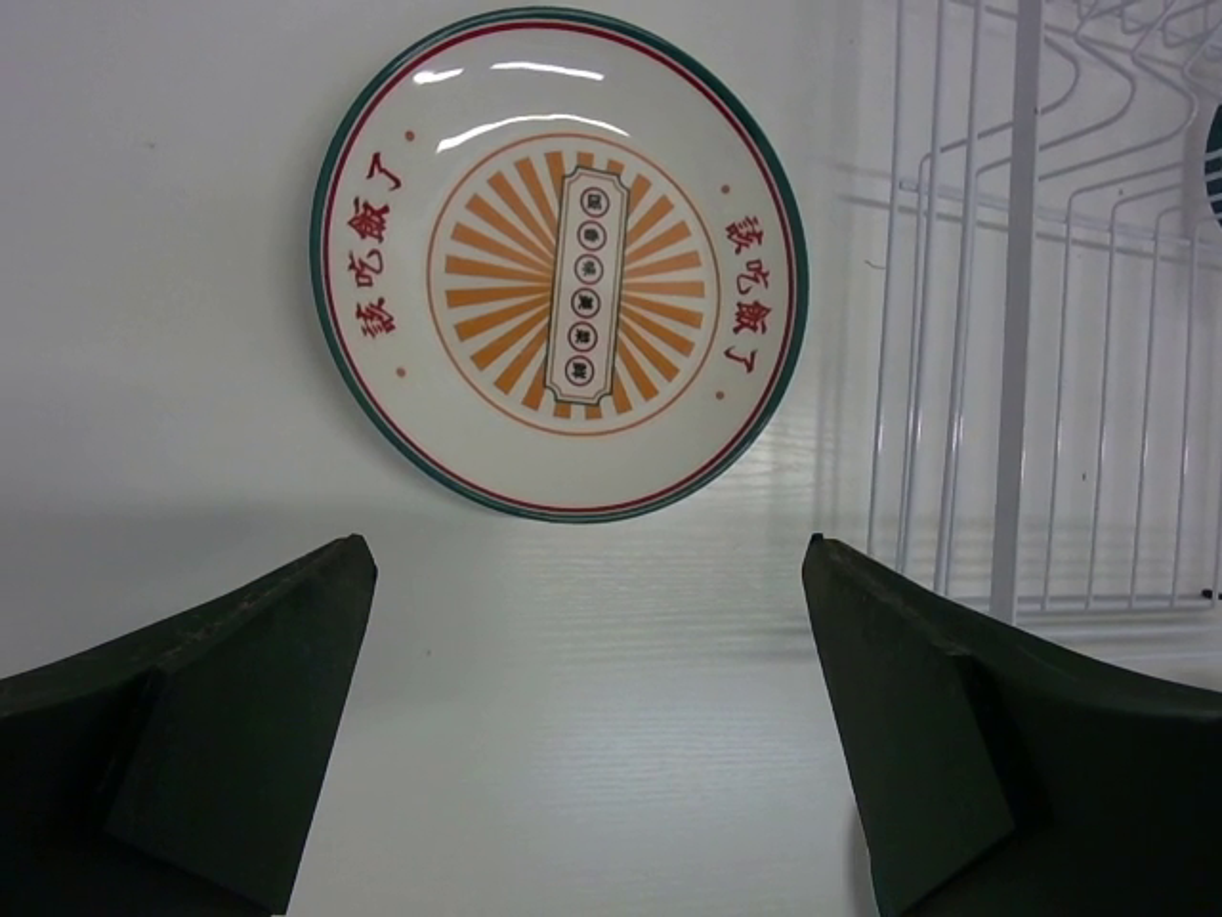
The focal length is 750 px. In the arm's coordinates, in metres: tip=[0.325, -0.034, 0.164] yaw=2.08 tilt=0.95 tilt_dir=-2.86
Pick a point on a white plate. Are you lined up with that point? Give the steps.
White plate: at (558, 249)
Spot straight below the gripper: (477, 522)
Offset right in the image: about 0.031 m
Offset up in the image: about 0.111 m
Image right, in the arm's axes = (cos(yaw), sin(yaw)) = (cos(2.08), sin(2.08)) = (-0.487, 0.873)
Image up, in the arm's axes = (-sin(yaw), cos(yaw)) = (-0.873, -0.487)
Move = offset right * image right + offset up * image up = 0.031 * (-0.487, 0.873) + 0.111 * (-0.873, -0.487) = (-0.112, -0.027) m
Target = tip + move = (0.325, -0.034) + (-0.112, -0.027) = (0.213, -0.061) m
Length of the move = sqrt((-0.112)^2 + (-0.027)^2) = 0.115 m
Lined up (within 0.02 m)? 0.115 >= 0.02, so no
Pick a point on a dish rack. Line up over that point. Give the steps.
Dish rack: at (1045, 478)
Spot straight below the gripper: (477, 522)
Offset right in the image: about 0.299 m
Offset up in the image: about 0.018 m
Image right, in the arm's axes = (cos(yaw), sin(yaw)) = (cos(2.08), sin(2.08)) = (-0.487, 0.873)
Image up, in the arm's axes = (-sin(yaw), cos(yaw)) = (-0.873, -0.487)
Move = offset right * image right + offset up * image up = 0.299 * (-0.487, 0.873) + 0.018 * (-0.873, -0.487) = (-0.161, 0.252) m
Target = tip + move = (0.325, -0.034) + (-0.161, 0.252) = (0.164, 0.218) m
Length of the move = sqrt((-0.161)^2 + 0.252^2) = 0.299 m
Lined up before moving (within 0.02 m)? 0.299 >= 0.02, so no
